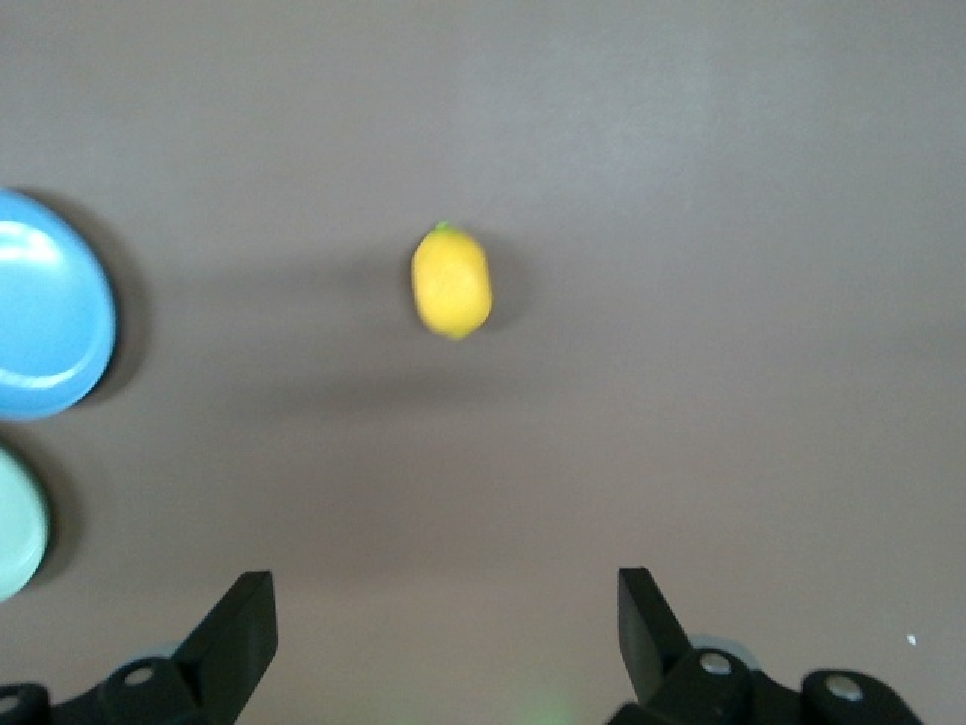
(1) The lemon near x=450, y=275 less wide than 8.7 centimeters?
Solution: Yes.
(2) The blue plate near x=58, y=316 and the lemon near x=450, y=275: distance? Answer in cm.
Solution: About 35.7 centimeters apart.
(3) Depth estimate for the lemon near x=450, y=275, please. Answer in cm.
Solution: Somewhere near 45.0 centimeters.
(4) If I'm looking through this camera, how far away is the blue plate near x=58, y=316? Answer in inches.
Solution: Somewhere near 20.1 inches.
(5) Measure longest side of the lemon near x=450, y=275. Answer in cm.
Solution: It comes to about 9.6 centimeters.
